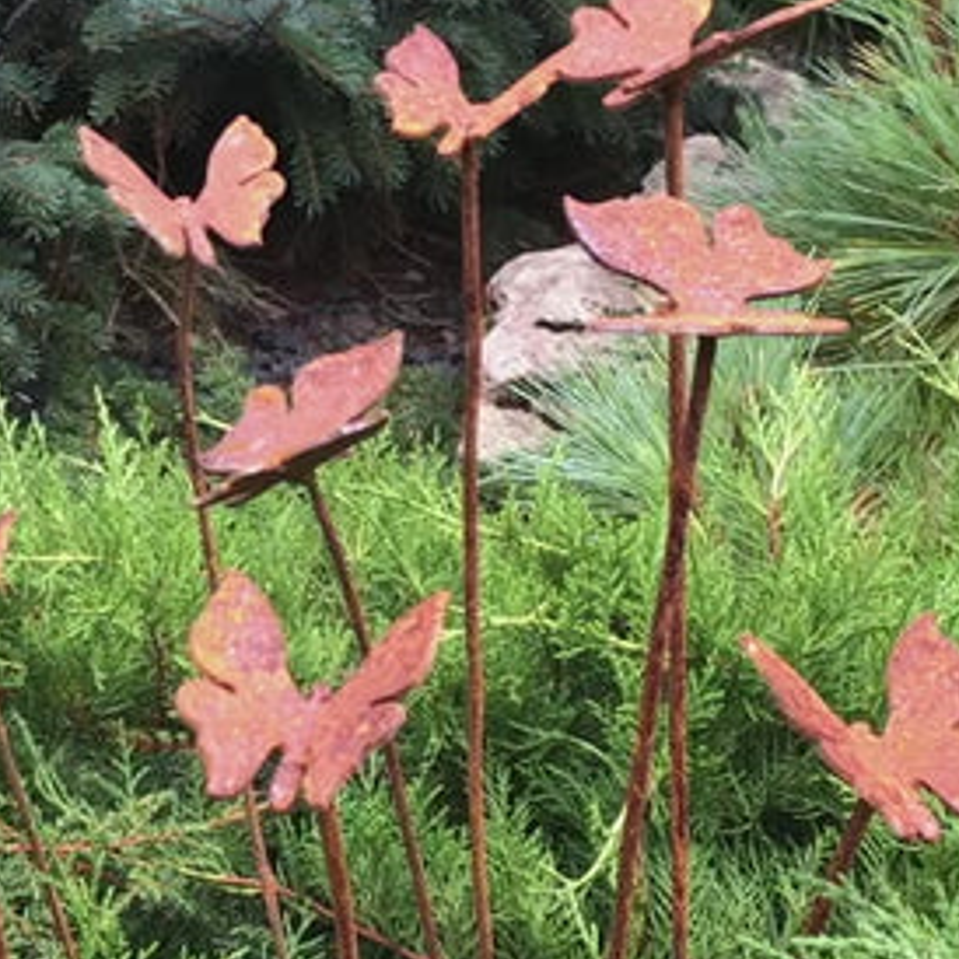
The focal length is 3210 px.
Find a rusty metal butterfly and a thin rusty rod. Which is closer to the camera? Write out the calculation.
Rusty metal butterfly: at (288, 715), depth: about 98.5 cm
Thin rusty rod: at (635, 831), depth: about 110.5 cm
Comparison: 98.5 < 110.5
Answer: rusty metal butterfly
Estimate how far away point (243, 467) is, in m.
0.988
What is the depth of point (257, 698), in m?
0.991
